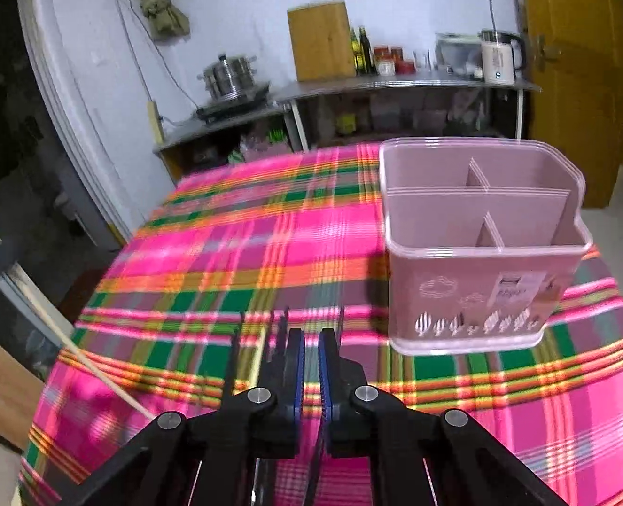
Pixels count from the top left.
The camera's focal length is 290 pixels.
The plaid tablecloth seen at x=239, y=270 sits 0.35 m from the camera.
The black chopstick seen at x=310, y=491 sits 0.15 m from the camera.
The spot at pixel x=203, y=193 sits 0.57 m from the camera.
The spot at pixel x=95, y=165 sits 0.98 m from the camera.
The spot at pixel x=455, y=142 sits 0.20 m from the camera.
The spot at pixel x=431, y=89 sits 1.24 m from the camera.
From the viewpoint of this photo, the spot at pixel x=366, y=81 is 1.09 m away.
